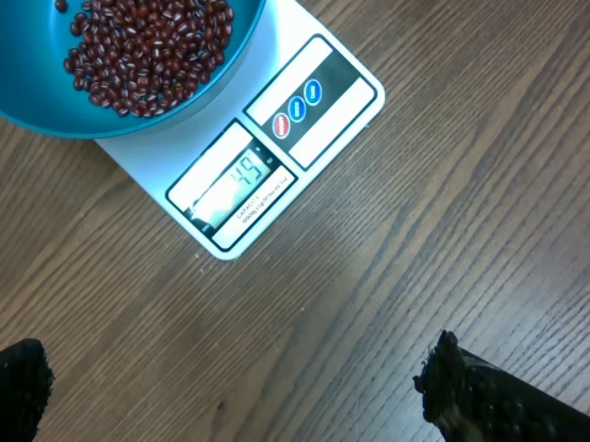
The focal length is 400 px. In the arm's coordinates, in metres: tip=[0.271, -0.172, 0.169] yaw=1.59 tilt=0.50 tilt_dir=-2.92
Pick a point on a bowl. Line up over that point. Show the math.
Bowl: pixel (4, 38)
Where the gripper would land: (271, 280)
Gap right in the image ≈ -0.149 m
Gap up in the image ≈ 0.140 m
Image right, in the arm's axes = (cos(yaw), sin(yaw)) = (cos(1.59), sin(1.59)) = (-0.019, 1.000)
Image up, in the arm's axes = (-sin(yaw), cos(yaw)) = (-1.000, -0.019)
Move = gap right × image right + gap up × image up = -0.149 × (-0.019, 1.000) + 0.140 × (-1.000, -0.019) = (-0.137, -0.152) m
Goal = tip + move = (0.271, -0.172) + (-0.137, -0.152) = (0.134, -0.324) m
Length of the move = √((-0.137)² + (-0.152)²) = 0.205 m
Already lined up (within 0.02 m)? 0.205 ≥ 0.02, so no
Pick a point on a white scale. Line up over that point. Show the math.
White scale: pixel (225, 165)
Where the gripper would land: (271, 280)
Gap right in the image ≈ -0.029 m
Gap up in the image ≈ 0.075 m
Image right, in the arm's axes = (cos(yaw), sin(yaw)) = (cos(1.59), sin(1.59)) = (-0.019, 1.000)
Image up, in the arm's axes = (-sin(yaw), cos(yaw)) = (-1.000, -0.019)
Move = gap right × image right + gap up × image up = -0.029 × (-0.019, 1.000) + 0.075 × (-1.000, -0.019) = (-0.074, -0.030) m
Goal = tip + move = (0.271, -0.172) + (-0.074, -0.030) = (0.197, -0.202) m
Length of the move = √((-0.074)² + (-0.030)²) = 0.080 m
Already lined up (within 0.02 m)? 0.080 ≥ 0.02, so no
